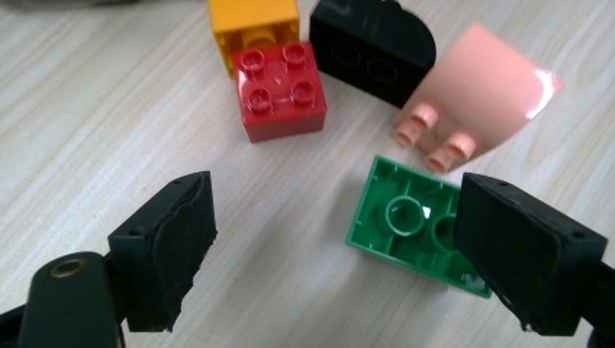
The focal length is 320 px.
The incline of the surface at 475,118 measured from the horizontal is 69 degrees.
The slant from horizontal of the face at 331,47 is 90 degrees.
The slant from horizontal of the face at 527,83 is 15 degrees.
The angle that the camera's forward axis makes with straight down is 14 degrees.
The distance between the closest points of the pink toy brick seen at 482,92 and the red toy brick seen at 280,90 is 0.028 metres.
